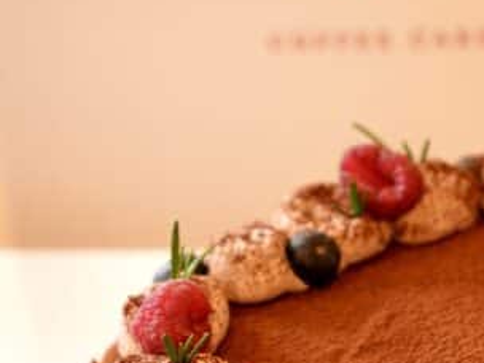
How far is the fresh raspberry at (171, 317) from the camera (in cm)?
70.1
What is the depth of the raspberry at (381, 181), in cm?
74.1
